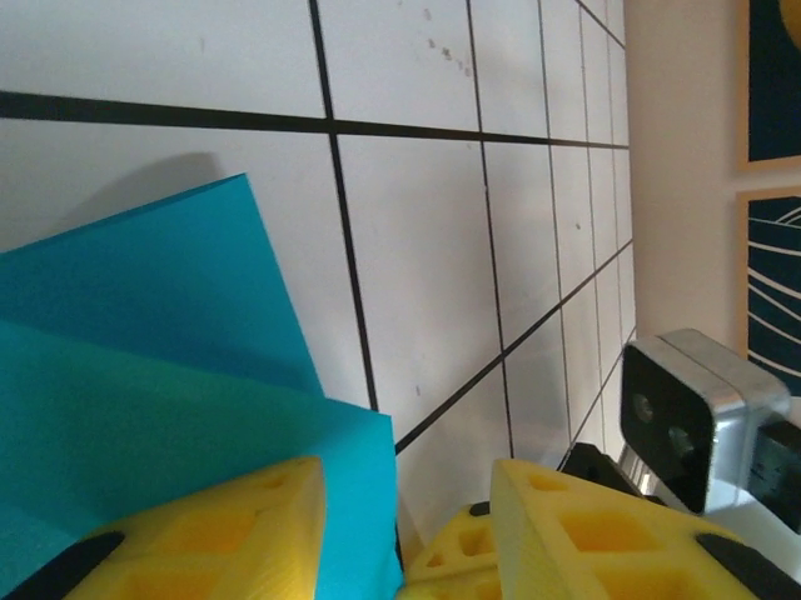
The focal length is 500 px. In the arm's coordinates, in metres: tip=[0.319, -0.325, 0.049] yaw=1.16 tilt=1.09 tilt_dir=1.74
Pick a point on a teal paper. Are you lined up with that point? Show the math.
Teal paper: pixel (113, 434)
Going straight down, the gripper lands at: (262, 453)
Gap right in the image ≈ -0.042 m
Gap up in the image ≈ 0.013 m
Image right, in the arm's axes = (cos(yaw), sin(yaw)) = (cos(1.16), sin(1.16)) = (0.399, 0.917)
Image up, in the arm's axes = (-sin(yaw), cos(yaw)) = (-0.917, 0.399)
Move = gap right * image right + gap up * image up = -0.042 * (0.399, 0.917) + 0.013 * (-0.917, 0.399) = (-0.029, -0.033) m
Target = tip + move = (0.319, -0.325) + (-0.029, -0.033) = (0.290, -0.358) m
Length of the move = sqrt((-0.029)^2 + (-0.033)^2) = 0.044 m
Lined up (within 0.02 m)? 0.044 >= 0.02, so no
